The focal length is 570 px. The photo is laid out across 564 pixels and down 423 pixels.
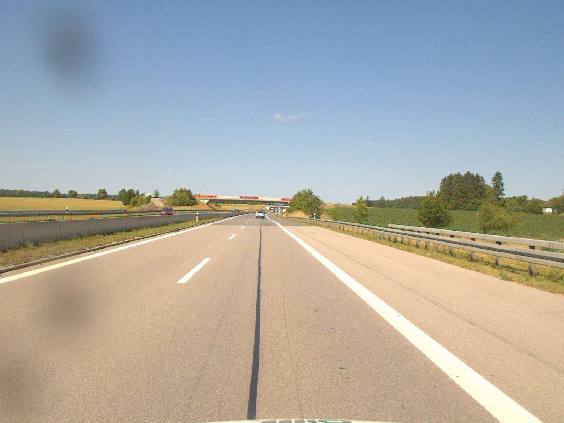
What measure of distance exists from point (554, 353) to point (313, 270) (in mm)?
8389

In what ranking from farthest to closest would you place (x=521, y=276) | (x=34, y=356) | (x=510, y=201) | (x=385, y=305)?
1. (x=510, y=201)
2. (x=521, y=276)
3. (x=385, y=305)
4. (x=34, y=356)

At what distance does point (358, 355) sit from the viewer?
6054mm

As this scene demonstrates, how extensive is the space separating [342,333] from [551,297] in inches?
209

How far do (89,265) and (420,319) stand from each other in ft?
32.3

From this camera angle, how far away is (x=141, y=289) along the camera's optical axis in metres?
10.8

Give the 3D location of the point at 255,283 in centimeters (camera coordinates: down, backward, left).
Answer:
(144, -1190, 57)

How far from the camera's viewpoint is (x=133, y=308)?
8683 millimetres

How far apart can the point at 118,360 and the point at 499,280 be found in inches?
381

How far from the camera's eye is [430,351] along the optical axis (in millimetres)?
6311

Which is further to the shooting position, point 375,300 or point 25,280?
point 25,280

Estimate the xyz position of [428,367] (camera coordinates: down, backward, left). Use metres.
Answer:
(1.49, -5.70, -1.46)

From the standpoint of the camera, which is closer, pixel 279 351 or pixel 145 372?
pixel 145 372

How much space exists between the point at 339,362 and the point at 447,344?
1575 millimetres

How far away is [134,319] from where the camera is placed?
25.9ft

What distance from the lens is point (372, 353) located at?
611 centimetres

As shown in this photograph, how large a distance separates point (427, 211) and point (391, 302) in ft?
232

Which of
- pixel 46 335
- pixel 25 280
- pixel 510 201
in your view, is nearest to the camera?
pixel 46 335

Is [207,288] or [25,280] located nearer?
[207,288]

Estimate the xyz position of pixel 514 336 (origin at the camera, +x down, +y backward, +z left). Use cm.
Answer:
(148, -708, -288)

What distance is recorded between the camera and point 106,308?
8.60 m

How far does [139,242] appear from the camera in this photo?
24.9 meters

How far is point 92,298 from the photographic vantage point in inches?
376
